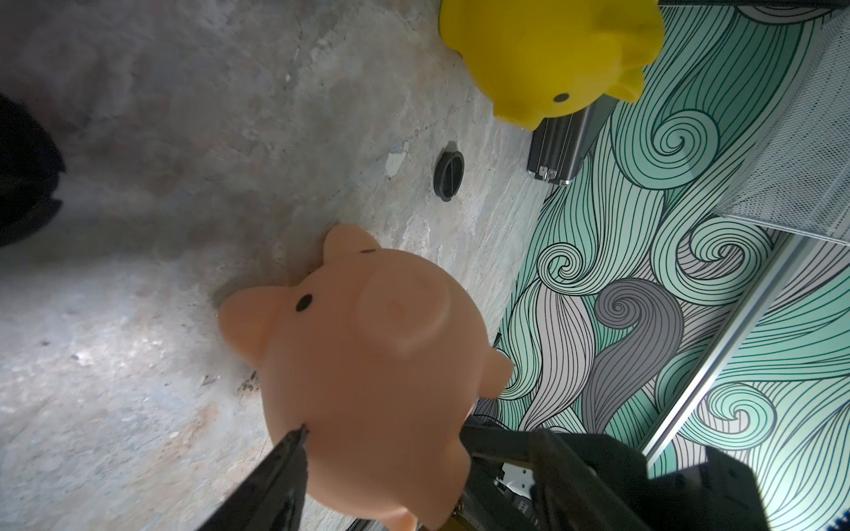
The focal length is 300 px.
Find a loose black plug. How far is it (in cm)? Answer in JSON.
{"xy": [448, 177], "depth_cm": 24.1}
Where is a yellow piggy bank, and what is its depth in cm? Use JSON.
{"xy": [551, 51], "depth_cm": 14.3}
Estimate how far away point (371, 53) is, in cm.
14.4
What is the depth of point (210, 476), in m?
0.153
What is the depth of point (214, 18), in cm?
9.2
